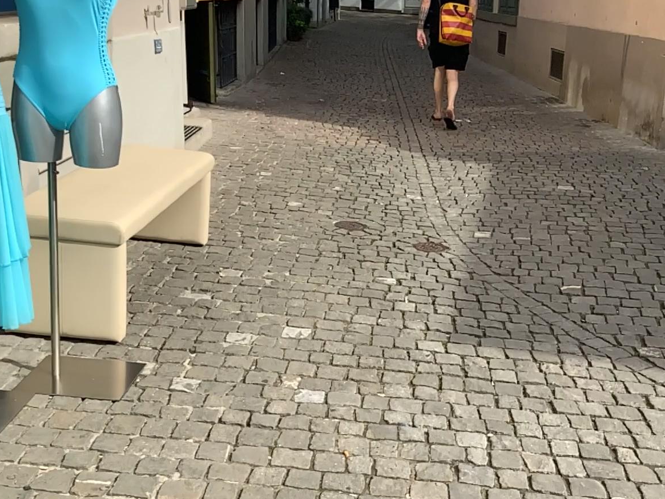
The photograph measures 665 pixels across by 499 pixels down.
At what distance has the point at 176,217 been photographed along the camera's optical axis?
4.48 metres

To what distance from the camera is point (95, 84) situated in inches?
112

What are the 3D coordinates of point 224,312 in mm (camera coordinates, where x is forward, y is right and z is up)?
(3861, -455, -262)

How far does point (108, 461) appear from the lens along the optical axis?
8.67ft

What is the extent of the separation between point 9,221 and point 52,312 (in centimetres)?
59

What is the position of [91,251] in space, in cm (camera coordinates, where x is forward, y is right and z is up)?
(338, -88, -1)

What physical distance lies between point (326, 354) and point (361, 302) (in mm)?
634

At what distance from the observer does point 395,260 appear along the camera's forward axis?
477 centimetres

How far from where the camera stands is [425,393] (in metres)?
3.24

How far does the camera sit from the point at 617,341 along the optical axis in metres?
3.81

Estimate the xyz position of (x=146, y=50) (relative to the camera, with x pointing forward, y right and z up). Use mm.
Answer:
(4951, -991, 1065)

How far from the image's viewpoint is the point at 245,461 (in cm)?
269

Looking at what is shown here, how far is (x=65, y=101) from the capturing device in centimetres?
282

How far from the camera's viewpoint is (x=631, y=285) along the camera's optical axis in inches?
177
